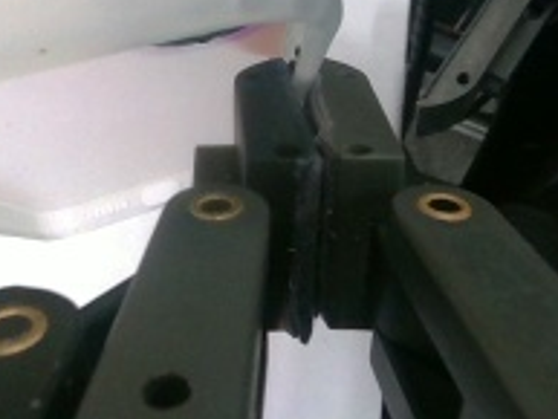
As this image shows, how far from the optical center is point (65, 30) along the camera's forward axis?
87mm

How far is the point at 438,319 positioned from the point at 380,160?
0.026 metres

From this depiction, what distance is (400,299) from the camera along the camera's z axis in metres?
0.083

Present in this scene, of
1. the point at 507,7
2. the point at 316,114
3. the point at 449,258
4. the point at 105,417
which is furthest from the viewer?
the point at 507,7

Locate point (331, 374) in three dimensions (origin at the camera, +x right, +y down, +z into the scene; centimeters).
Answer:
(2.1, 6.9, 26.9)

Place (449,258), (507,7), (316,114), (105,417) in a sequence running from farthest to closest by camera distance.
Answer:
(507,7)
(316,114)
(449,258)
(105,417)

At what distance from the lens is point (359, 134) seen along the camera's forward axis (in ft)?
0.305

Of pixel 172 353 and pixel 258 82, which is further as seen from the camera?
pixel 258 82

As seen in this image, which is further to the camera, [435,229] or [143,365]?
[435,229]

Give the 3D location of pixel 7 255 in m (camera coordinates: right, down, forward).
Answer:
(-0.108, 0.018, 0.247)

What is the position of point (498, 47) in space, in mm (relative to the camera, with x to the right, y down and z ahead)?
(52, -38, 148)

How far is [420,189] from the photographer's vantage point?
0.086 meters

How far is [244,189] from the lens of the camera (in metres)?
0.085

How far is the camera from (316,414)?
10.10 inches

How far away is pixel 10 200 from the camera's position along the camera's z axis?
163mm

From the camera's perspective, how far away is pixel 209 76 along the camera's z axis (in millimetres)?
141

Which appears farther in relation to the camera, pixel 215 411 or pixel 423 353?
pixel 423 353

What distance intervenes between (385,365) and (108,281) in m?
0.187

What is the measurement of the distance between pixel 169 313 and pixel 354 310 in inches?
1.48

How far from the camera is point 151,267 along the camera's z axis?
0.069 meters

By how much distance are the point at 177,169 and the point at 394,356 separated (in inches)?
4.11

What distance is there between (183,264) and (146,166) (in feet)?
0.344
